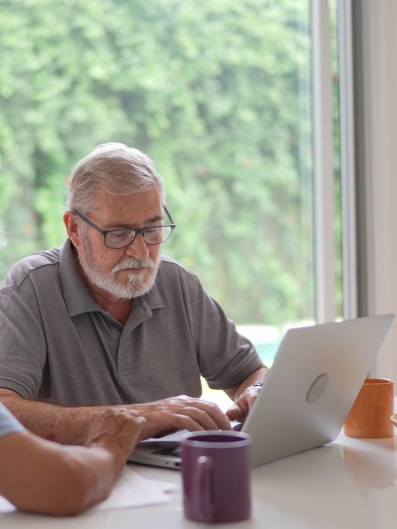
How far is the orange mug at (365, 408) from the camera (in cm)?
133.4
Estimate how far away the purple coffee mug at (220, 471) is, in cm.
90.5
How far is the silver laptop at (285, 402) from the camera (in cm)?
116.0
